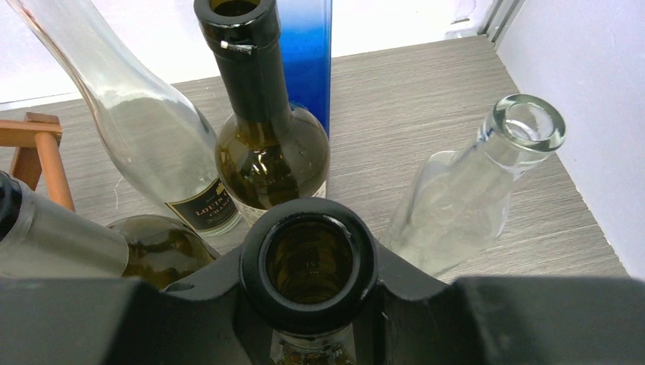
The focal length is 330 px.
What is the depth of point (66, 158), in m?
0.43
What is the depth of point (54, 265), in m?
0.12
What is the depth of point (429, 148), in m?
0.43
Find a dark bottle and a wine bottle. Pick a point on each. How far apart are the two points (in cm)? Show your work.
Dark bottle: pixel (307, 268), depth ≈ 11.0 cm
Wine bottle: pixel (57, 245), depth ≈ 11.0 cm
Difference in the image plane ≈ 8.5 cm
Depth difference = 11.0 - 11.0 = 0.0 cm
Distance = √(difference in the image plane² + depth difference²) = √(8.5² + 0.0²) = 8.5 cm
